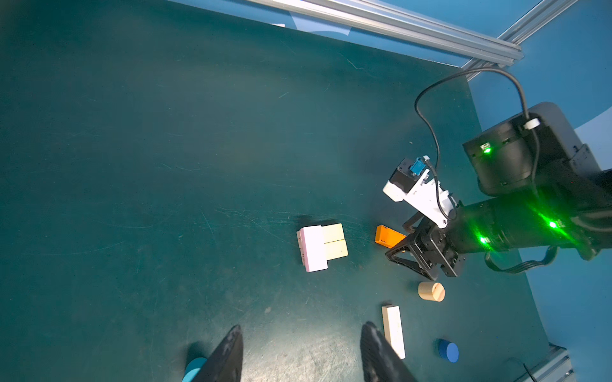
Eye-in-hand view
To be level with the tan cylinder, the gripper must still advance 20.4 centimeters.
The left/right gap between the gripper fingers and the tan cylinder measures 22.7 centimeters right.
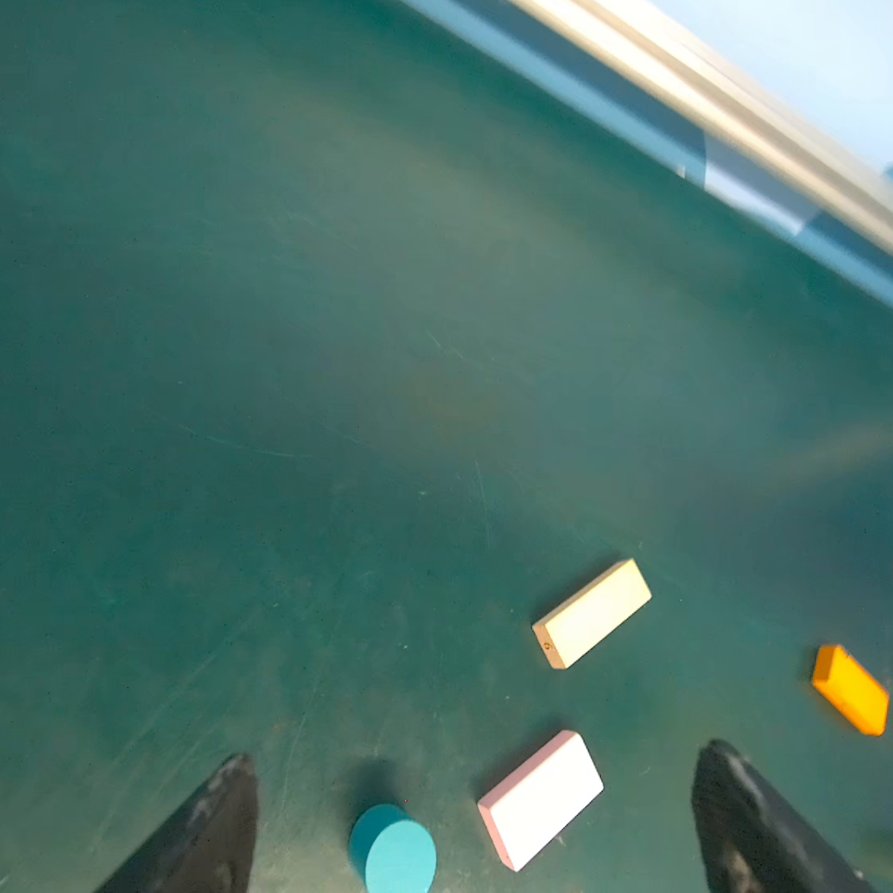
To be level with the orange bar near (843, 679), the gripper must still advance 20.3 centimeters.
The left/right gap between the gripper fingers and the pink bar near (540, 798) measures 3.3 centimeters right.
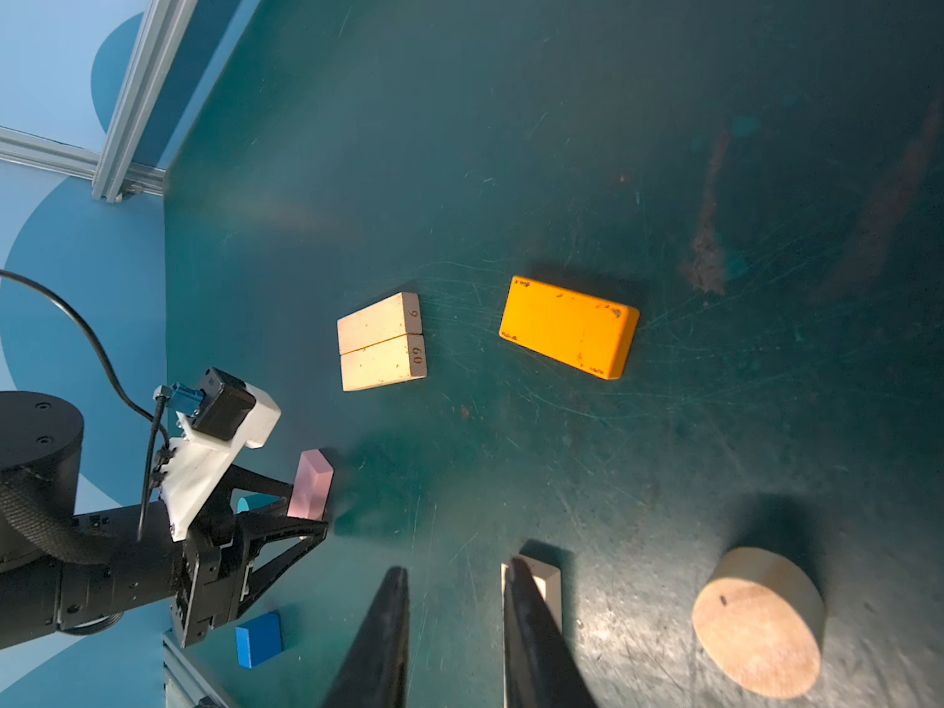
To be level with the pink bar near (313, 479), the gripper must still advance 19.1 centimeters.
The left/right gap between the gripper fingers and the orange bar near (576, 327) measures 5.7 centimeters right.
